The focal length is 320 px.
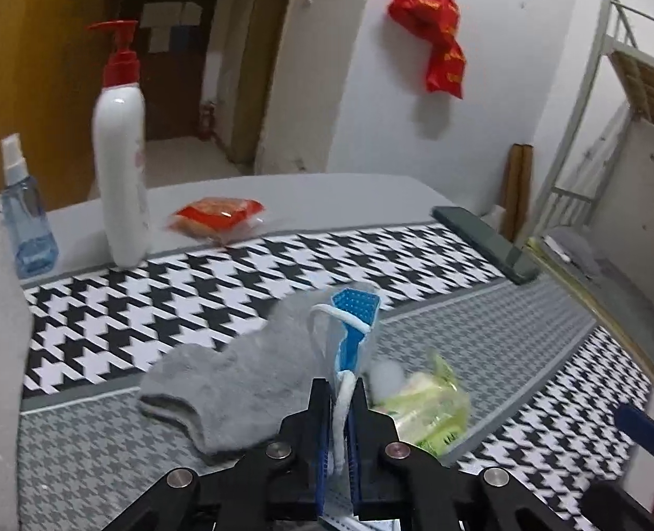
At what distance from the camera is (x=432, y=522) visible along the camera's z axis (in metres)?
0.045

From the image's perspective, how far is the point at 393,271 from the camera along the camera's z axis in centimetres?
29.9

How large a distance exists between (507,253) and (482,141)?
5.379ft

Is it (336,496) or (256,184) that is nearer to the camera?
(336,496)

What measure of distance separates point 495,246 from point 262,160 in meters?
1.902

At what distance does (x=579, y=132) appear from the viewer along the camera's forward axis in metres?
1.536

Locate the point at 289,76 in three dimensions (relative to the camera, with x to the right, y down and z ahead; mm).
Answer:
(-210, -1058, 1549)

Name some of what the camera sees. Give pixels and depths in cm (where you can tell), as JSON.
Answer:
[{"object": "pump bottle", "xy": [121, 162], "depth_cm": 18.7}, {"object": "spray bottle", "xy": [29, 223]}, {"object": "face mask", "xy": [351, 327], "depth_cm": 11.4}, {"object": "wrapper", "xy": [215, 214], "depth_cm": 28.4}, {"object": "sock", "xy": [230, 384], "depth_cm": 16.1}]

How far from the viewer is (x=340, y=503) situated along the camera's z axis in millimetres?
118

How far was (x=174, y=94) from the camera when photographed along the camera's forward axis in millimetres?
2887

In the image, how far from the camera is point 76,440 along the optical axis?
0.375ft

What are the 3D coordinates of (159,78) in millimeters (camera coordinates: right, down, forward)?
(-1789, -2078, 2694)

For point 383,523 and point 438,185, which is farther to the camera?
point 438,185

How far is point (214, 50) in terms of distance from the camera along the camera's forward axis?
109.97 inches

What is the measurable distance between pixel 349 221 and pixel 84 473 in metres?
0.342

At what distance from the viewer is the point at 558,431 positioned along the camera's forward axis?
6.72 inches

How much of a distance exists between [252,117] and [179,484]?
9.275 ft

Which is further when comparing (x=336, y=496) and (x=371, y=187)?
(x=371, y=187)
